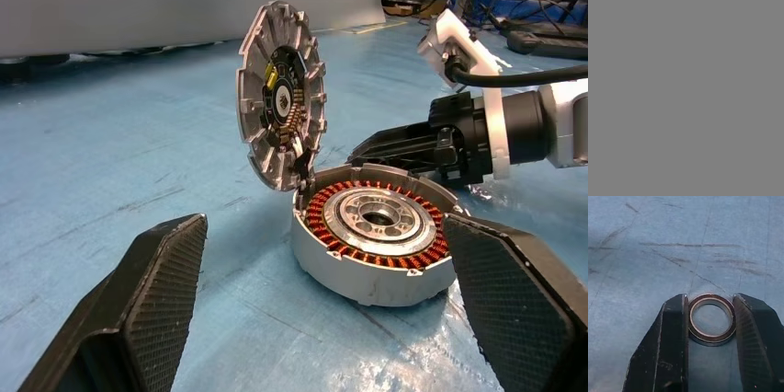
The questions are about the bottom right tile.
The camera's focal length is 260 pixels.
What's the distance from my viewpoint to the surface at <767, 242>? 5.1 inches
Which sits in front relative to the camera, the surface at <714, 262> or the surface at <632, 336>? the surface at <632, 336>
Can you see whether the surface at <673, 353> or the surface at <730, 264> is farther from the camera? the surface at <730, 264>
Compute the depth of the surface at <718, 268> in camera coordinates. 4.7 inches
How far is the surface at <617, 265> to the surface at <730, 264>? 2.1 inches
camera to the surface at <617, 265> distance pls 4.6 inches
